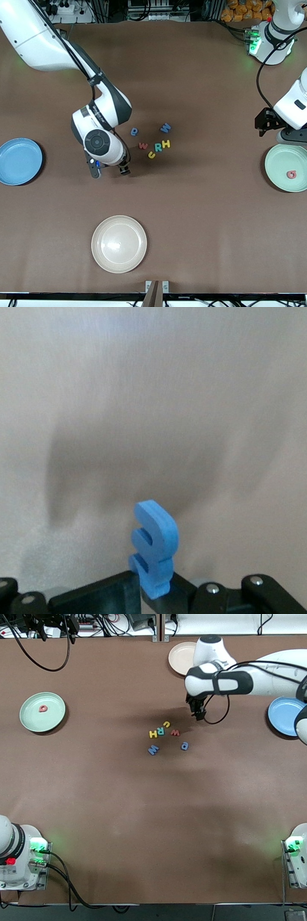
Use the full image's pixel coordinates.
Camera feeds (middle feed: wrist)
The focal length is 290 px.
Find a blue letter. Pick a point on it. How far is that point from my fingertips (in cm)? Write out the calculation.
Where the fingertips would meet: pixel (145, 562), depth: about 16.4 cm
Blue letter: pixel (156, 549), depth: about 12.4 cm
Ahead = object depth - fingertip depth = 12.4 - 16.4 = -4.0 cm
Right of the fingertips: about 0.7 cm
Down from the fingertips: about -2.0 cm
Total distance = sqrt(ahead^2 + right^2 + down^2) = sqrt((-4.0)^2 + 0.7^2 + (-2.0)^2) = 4.5 cm
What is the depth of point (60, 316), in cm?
14.8
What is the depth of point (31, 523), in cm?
17.0
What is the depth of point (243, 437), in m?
0.180
